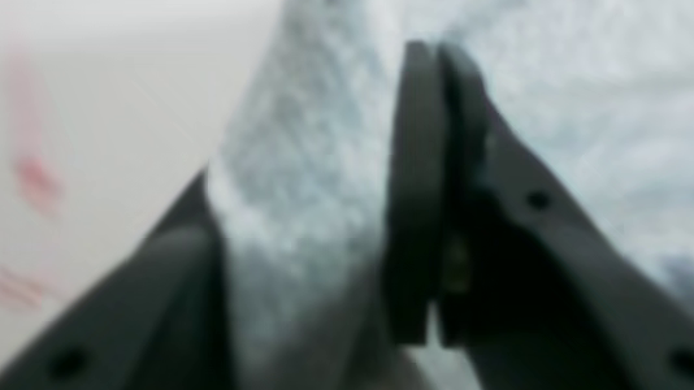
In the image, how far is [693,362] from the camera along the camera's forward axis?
0.214ft

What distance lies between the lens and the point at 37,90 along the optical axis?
0.28 m

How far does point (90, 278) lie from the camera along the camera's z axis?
271mm

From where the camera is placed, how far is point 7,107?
11.10 inches

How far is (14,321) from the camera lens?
0.28 meters

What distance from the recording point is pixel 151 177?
0.884ft

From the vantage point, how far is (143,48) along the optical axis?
27.4 cm

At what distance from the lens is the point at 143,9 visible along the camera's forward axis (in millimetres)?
275
